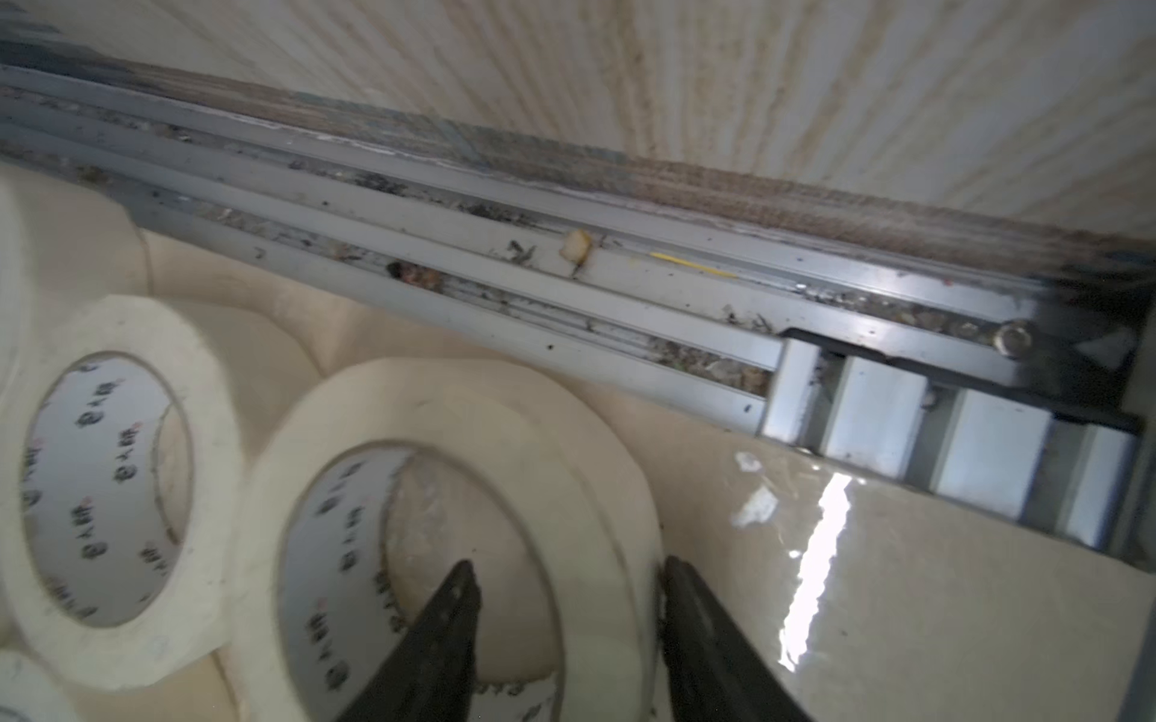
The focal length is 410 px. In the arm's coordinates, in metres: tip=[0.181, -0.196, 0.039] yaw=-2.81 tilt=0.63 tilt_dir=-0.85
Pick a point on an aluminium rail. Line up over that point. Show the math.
Aluminium rail: pixel (563, 295)
Where the gripper would land: (573, 588)
Offset right in the picture ≈ -0.019 m
Offset up in the picture ≈ 0.080 m
Picture right, in the arm's axes = (cos(yaw), sin(yaw)) = (cos(-2.81), sin(-2.81)) = (-0.946, -0.326)
Picture up, in the arm's axes = (-sin(yaw), cos(yaw)) = (0.326, -0.946)
Move = offset right · picture right + offset up · picture up = -0.019 · (-0.946, -0.326) + 0.080 · (0.326, -0.946) = (0.044, -0.069) m
New position = tip + move = (0.181, -0.196) + (0.044, -0.069) = (0.225, -0.265) m
Length of the move = √(0.044² + (-0.069)²) = 0.082 m
Lined up before the move (within 0.02 m)? 0.082 ≥ 0.02, so no
